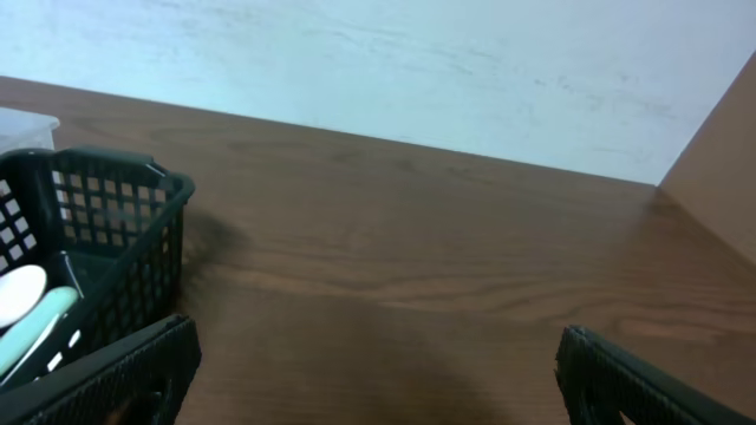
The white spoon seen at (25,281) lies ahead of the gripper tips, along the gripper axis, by 13.8 cm.
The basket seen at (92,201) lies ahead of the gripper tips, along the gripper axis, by 18.8 cm.
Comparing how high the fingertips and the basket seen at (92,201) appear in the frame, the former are lower.
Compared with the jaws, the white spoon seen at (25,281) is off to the left.
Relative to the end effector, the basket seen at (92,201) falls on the left.
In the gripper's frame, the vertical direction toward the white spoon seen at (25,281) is down.
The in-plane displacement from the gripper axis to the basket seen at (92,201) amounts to 21.2 cm left and 4.0 cm down.
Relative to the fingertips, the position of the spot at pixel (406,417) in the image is lower.
